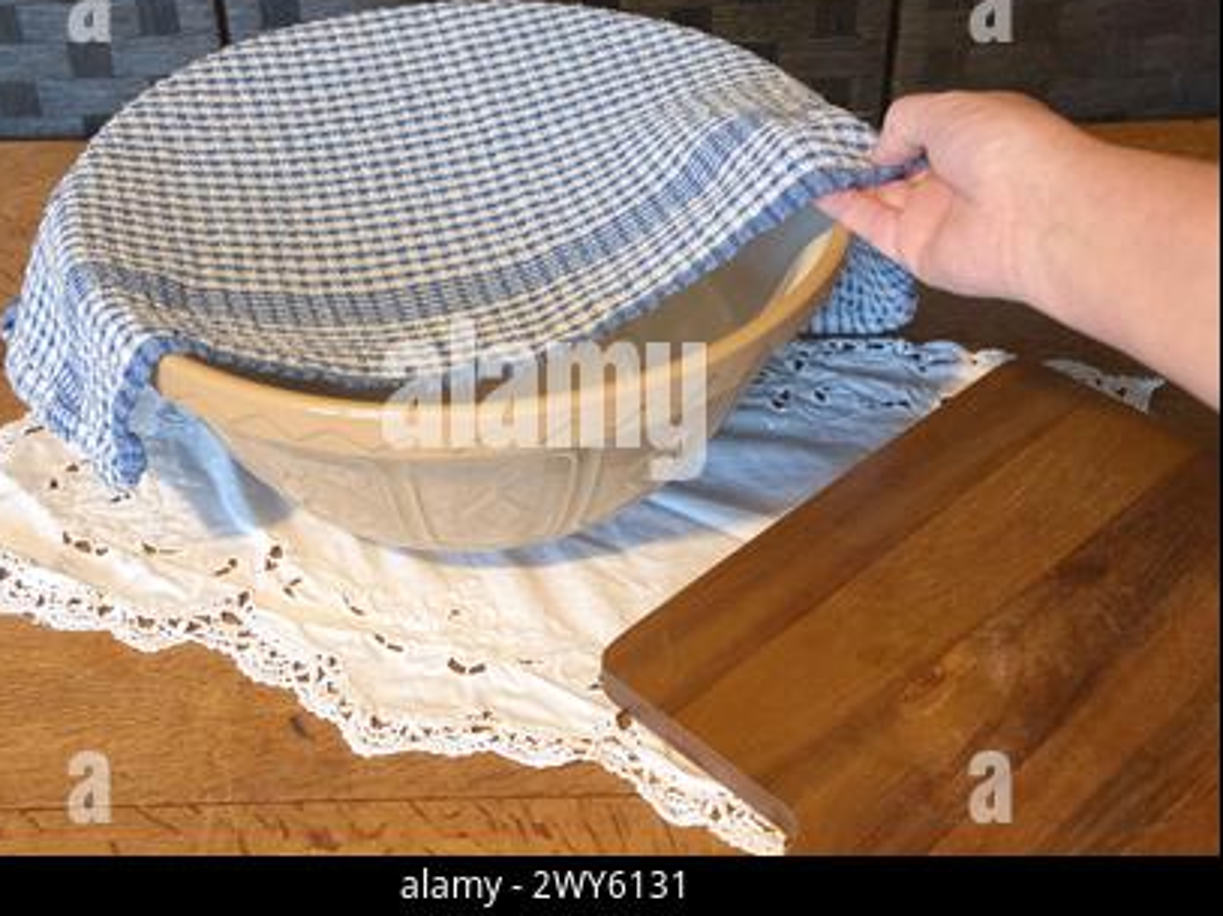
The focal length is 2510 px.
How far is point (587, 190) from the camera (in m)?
1.084
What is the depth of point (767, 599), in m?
0.912
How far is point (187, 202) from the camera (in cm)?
105.5
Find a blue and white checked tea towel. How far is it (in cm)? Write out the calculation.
Pixel: (419, 202)
Opposite edges: (31, 274), (860, 121)
Size in the image = √((860 - 31)² + (274 - 121)²) = 843 px
Actual size ≈ 35.9 cm
Distance from the camera = focal length × actual size / size in the image = 2510 × 35.9 / 843 = 106.9 cm
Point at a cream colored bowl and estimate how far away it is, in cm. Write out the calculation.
Pixel: (482, 476)
Opposite edges: (265, 482), (824, 295)
Size in the image = √((824 - 265)² + (482 - 295)²) = 589 px
Actual size ≈ 21.8 cm
Distance from the camera = focal length × actual size / size in the image = 2510 × 21.8 / 589 = 92.9 cm
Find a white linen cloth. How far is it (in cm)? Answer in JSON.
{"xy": [422, 602], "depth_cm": 98.6}
